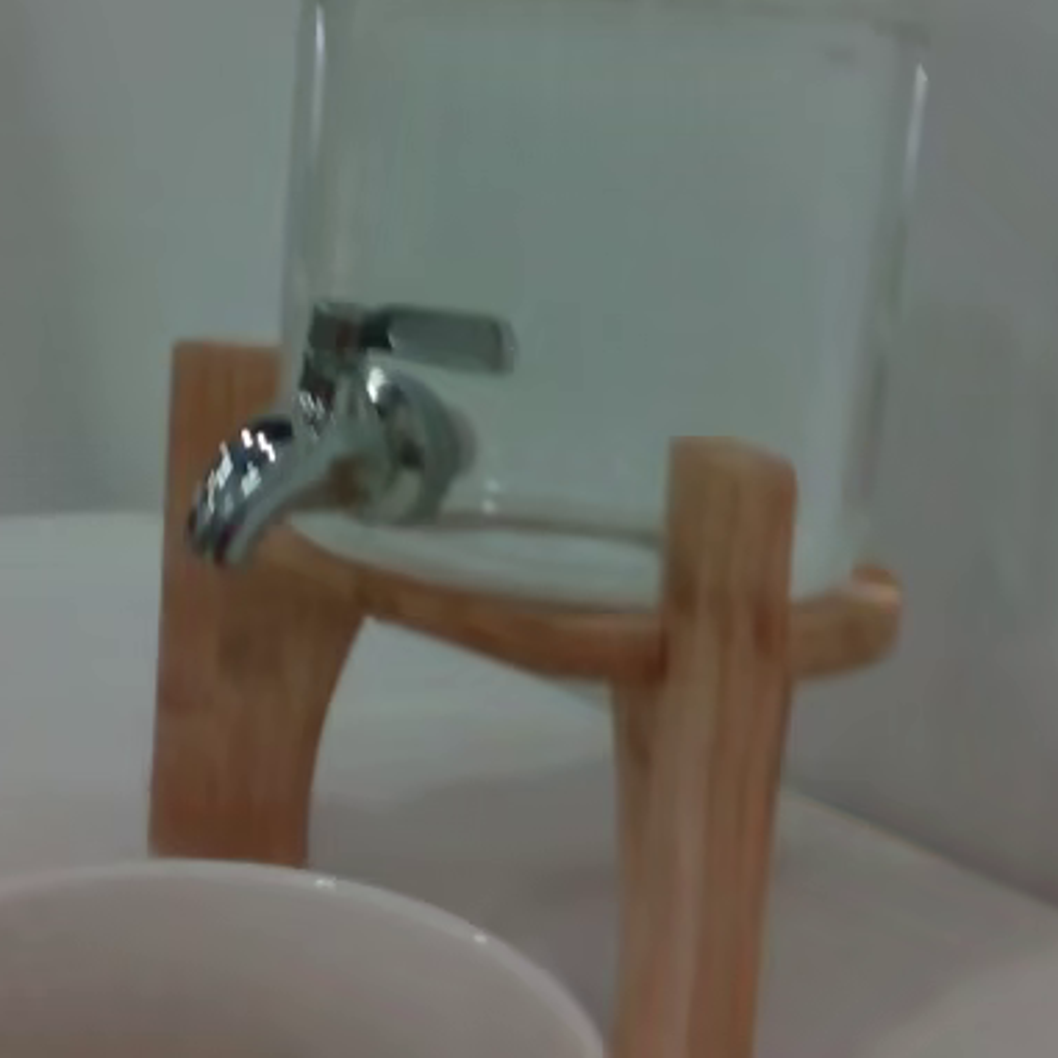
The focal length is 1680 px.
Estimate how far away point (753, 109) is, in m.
0.362
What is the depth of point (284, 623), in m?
0.446
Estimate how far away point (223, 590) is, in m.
0.452
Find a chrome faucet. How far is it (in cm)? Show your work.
Location: (365, 445)
Edges: (292, 397), (442, 498)
Size in pixels = √((442 − 292)² + (498 − 397)²) = 181 px
True size ≈ 4.1 cm
Depth = focal length × true size / size in pixels = 1680 × 4.1 / 181 = 38.1 cm
